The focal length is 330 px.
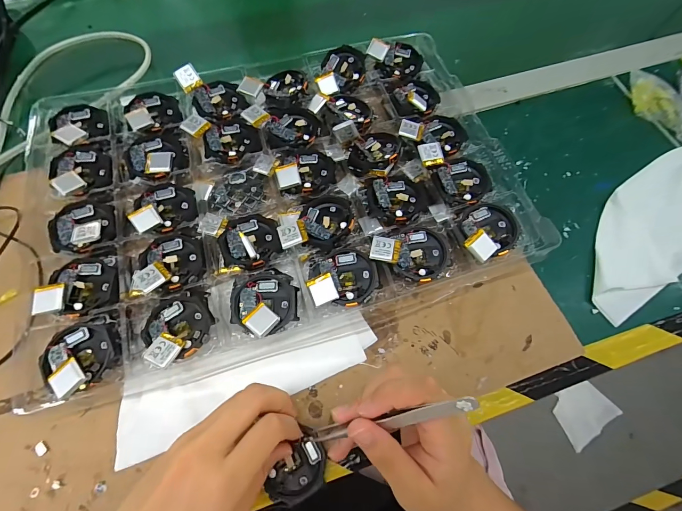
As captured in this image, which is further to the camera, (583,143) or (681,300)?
(583,143)

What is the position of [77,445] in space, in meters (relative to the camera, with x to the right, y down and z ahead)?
(-0.204, 0.147, 0.259)

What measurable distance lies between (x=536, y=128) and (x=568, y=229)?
0.449ft

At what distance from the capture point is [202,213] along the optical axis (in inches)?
12.38

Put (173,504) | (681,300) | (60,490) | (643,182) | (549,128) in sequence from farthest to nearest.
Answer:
(549,128), (643,182), (681,300), (60,490), (173,504)

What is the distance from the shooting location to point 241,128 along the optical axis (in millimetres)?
352

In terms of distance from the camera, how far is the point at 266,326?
255 mm

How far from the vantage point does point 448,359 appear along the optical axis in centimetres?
28.4

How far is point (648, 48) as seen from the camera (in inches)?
17.07

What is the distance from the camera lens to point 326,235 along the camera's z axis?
290mm

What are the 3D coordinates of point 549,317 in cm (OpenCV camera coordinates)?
(18.6, 5.5, 29.9)

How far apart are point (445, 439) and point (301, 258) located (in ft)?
0.579

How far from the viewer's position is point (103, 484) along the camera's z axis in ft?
0.814

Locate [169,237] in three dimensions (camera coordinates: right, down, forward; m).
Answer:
(-0.152, -0.016, 0.297)

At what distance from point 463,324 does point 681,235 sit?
0.232 m

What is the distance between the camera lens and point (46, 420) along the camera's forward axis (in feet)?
0.866

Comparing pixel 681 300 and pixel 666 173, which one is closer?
pixel 681 300

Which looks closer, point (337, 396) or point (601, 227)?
point (337, 396)

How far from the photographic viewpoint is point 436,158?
31.6 cm

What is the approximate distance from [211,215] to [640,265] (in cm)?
40.4

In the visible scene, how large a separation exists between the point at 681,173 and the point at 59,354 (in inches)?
23.15

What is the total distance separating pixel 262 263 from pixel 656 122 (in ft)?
1.558

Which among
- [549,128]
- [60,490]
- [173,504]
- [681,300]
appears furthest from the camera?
[549,128]
